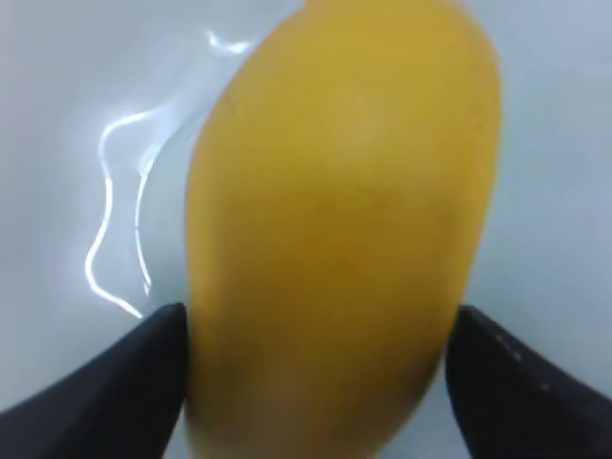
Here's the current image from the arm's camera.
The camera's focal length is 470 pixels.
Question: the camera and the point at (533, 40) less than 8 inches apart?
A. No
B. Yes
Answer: B

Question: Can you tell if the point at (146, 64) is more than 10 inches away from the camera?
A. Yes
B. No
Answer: B

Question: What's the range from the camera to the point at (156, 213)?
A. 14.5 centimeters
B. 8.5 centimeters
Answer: A

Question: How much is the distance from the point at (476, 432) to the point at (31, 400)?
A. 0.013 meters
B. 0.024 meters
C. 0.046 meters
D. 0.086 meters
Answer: D

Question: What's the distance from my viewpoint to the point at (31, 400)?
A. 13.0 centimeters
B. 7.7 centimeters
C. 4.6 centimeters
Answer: B

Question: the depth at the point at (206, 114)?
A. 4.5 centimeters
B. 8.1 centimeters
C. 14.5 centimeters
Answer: C

